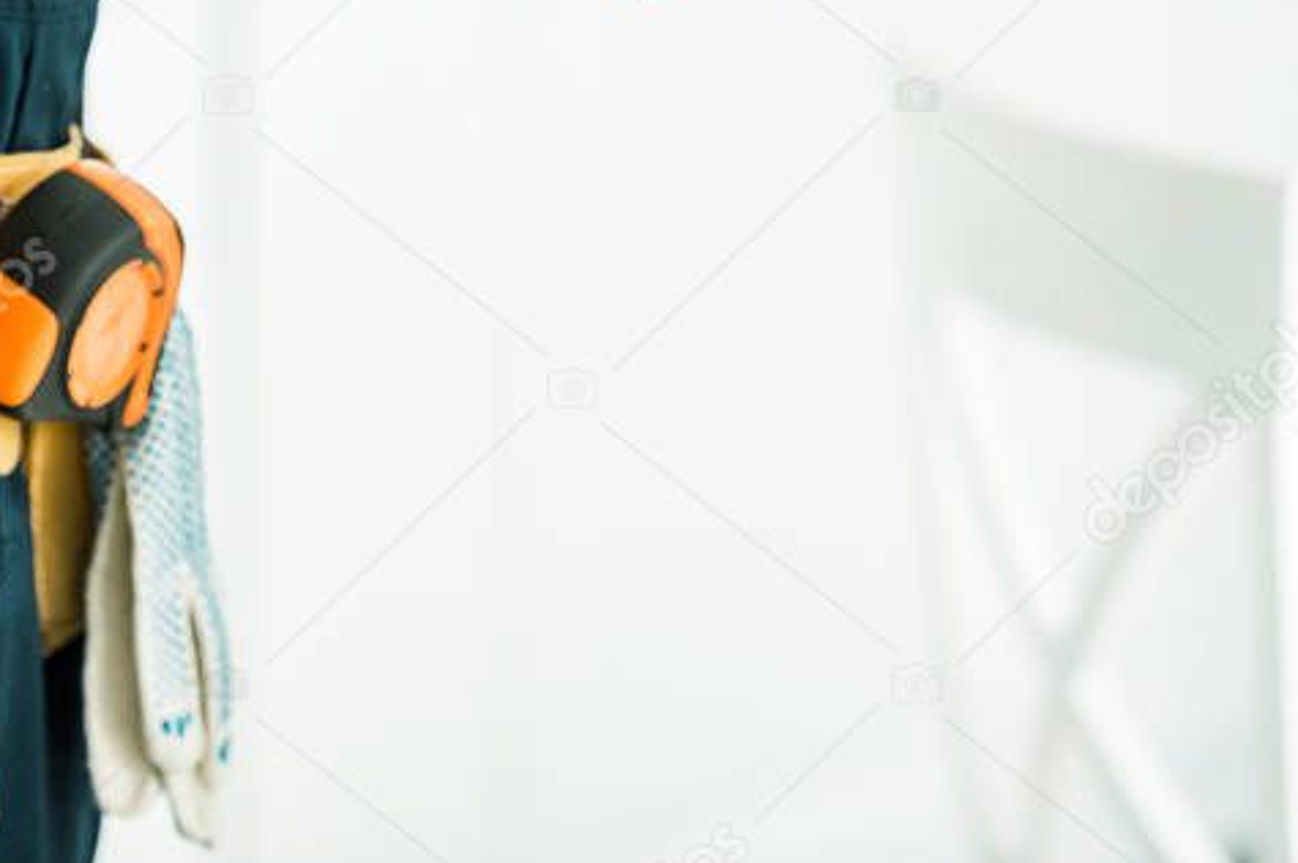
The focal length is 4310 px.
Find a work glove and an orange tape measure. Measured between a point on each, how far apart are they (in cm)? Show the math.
Work glove: pixel (157, 615), depth ~ 143.9 cm
Orange tape measure: pixel (66, 299), depth ~ 136.2 cm
Offset across the image ~ 11.4 cm
Depth offset = 143.9 - 136.2 = 7.7 cm
Straight-line distance = sqrt(offset across the image**2 + depth offset**2) = sqrt(11.4**2 + 7.7**2) = 13.8 cm
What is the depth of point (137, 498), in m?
1.44
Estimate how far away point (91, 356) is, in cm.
138.2
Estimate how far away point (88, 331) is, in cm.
137.6
